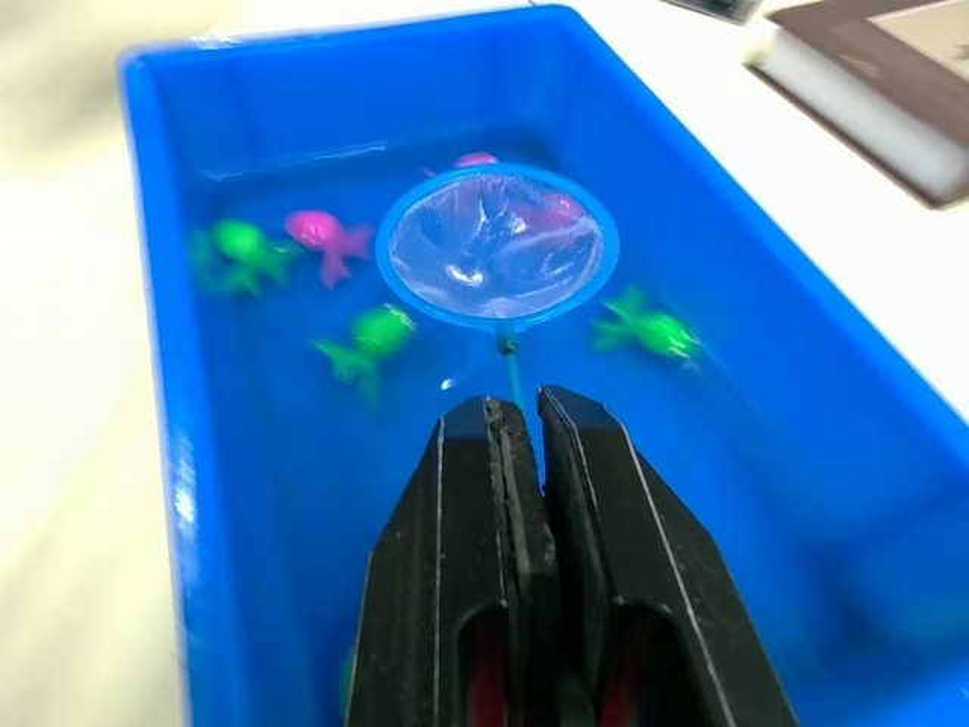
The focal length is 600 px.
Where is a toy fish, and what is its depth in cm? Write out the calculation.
Location: (382, 329)
Opposite edges: (340, 379), (394, 307)
Apparent span = √((394 − 340)² + (379 − 307)²) = 90 px
True span ≈ 3.2 cm
Depth = focal length × true span ÷ apparent span = 600 × 3.2 ÷ 90 = 21.3 cm
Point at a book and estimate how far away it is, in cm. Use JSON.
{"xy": [880, 67], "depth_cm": 33.1}
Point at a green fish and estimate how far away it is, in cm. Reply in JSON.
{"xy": [233, 249], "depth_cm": 22.7}
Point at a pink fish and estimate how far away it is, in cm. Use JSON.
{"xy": [318, 230], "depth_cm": 23.7}
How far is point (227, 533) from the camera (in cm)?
13.1
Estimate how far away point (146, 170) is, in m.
0.193
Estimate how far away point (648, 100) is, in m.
0.228
